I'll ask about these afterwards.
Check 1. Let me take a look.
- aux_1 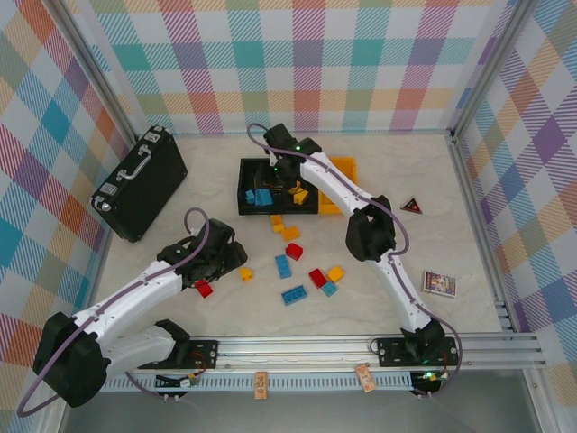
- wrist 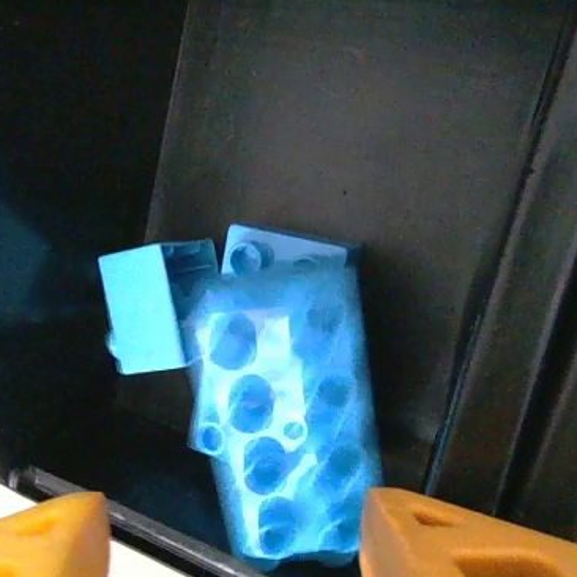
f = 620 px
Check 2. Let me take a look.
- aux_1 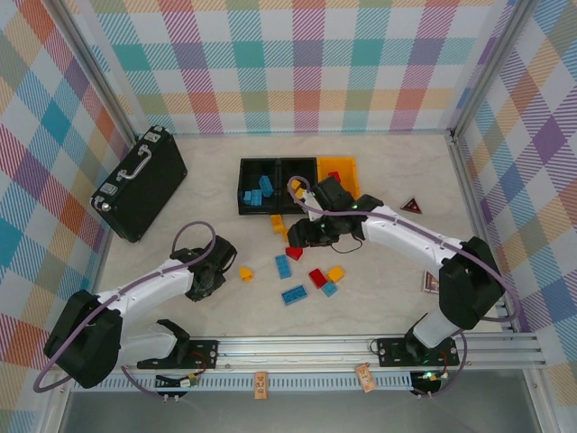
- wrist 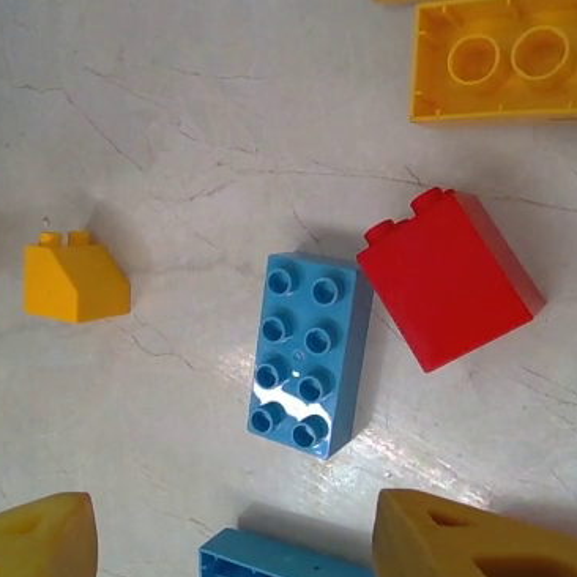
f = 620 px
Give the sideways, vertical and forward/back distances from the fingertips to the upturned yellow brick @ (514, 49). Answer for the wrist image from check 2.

right 7.3 cm, then up 5.9 cm, then forward 10.1 cm

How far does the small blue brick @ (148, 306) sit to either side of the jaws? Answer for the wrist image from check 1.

left 2.1 cm

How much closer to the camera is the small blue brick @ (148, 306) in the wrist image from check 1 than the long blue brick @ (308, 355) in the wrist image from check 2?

4.5 cm

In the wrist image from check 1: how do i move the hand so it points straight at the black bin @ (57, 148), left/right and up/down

left 4.2 cm, then up 3.7 cm

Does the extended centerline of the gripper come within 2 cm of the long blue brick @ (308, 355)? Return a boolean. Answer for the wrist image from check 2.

false

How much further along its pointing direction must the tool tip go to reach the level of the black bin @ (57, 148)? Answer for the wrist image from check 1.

approximately 8.2 cm

